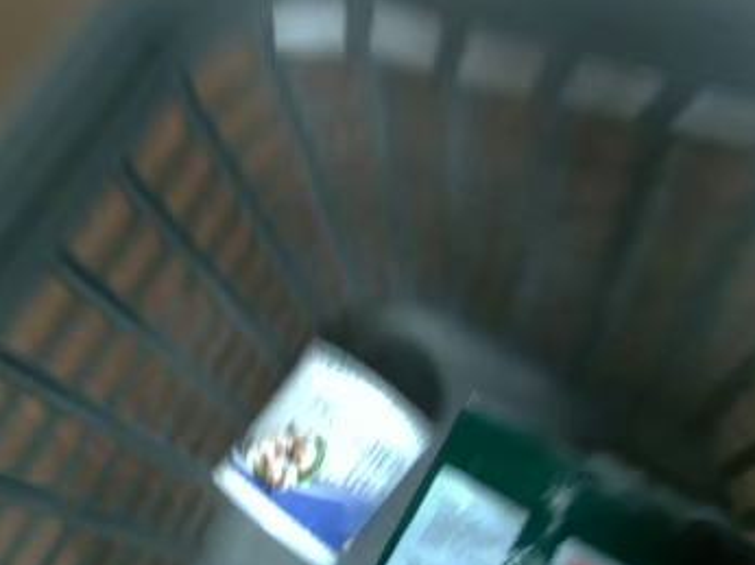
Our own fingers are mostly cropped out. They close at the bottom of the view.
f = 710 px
1. Right or left: which way to slide the gripper toward the basket at (629, 151)?
right
2. Find how much the basket at (629, 151) is above or below the end effector axis, per the wrist camera. Use cm.
up 1.7
3. how far do the fingers have to go forward to get to the basket at (629, 151)
Use cm. Number only.
15.6
